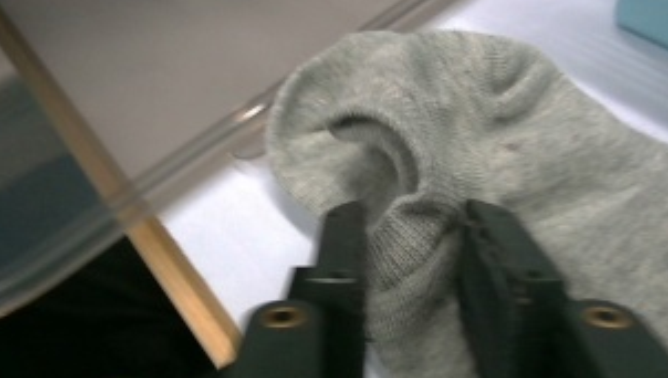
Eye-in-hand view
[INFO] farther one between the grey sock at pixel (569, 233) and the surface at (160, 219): The surface at (160, 219).
